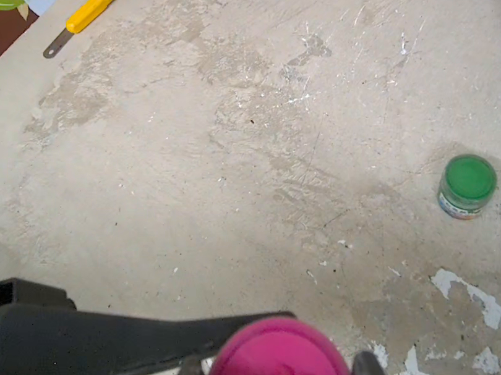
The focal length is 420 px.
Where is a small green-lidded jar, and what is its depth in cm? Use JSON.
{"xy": [467, 183], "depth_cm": 27.9}
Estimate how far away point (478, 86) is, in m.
0.35
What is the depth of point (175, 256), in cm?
33.2
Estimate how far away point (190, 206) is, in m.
0.35
